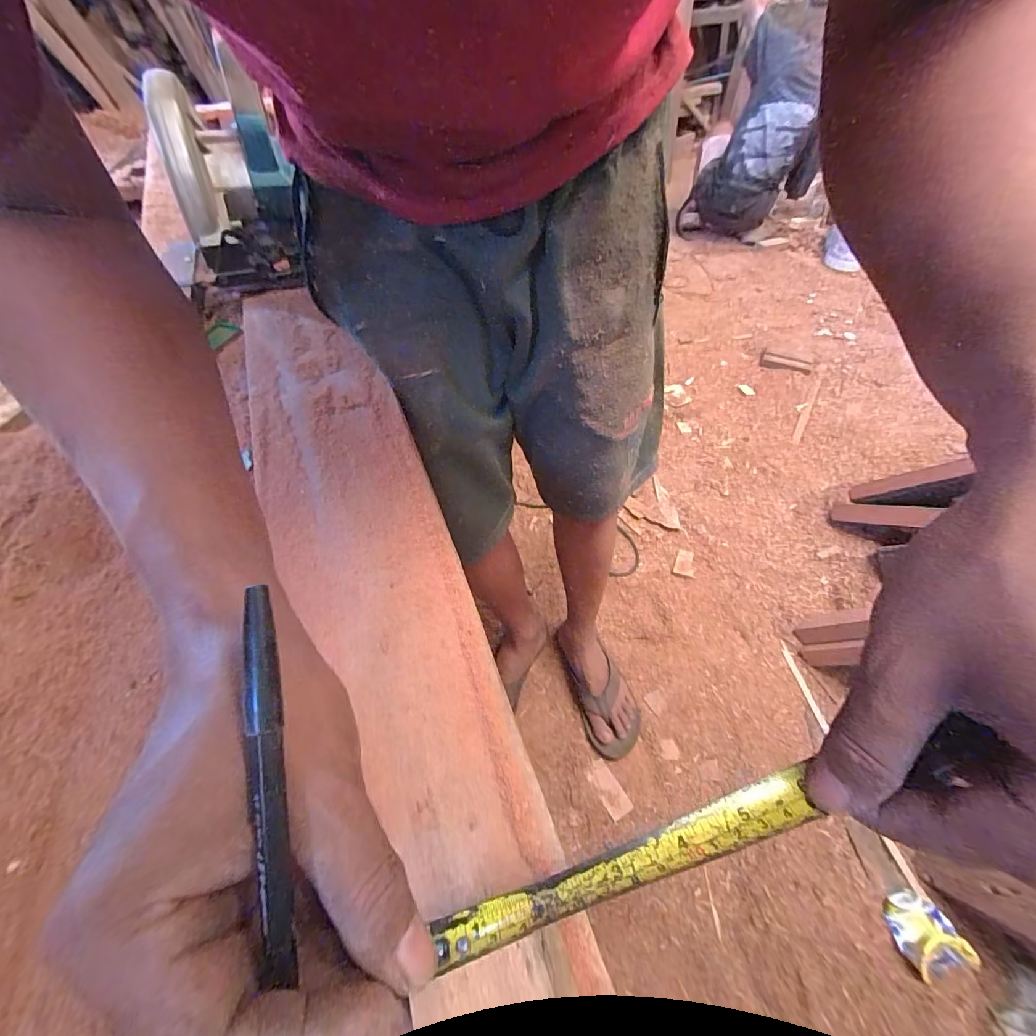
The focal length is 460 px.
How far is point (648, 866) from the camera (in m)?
0.154
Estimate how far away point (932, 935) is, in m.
0.633
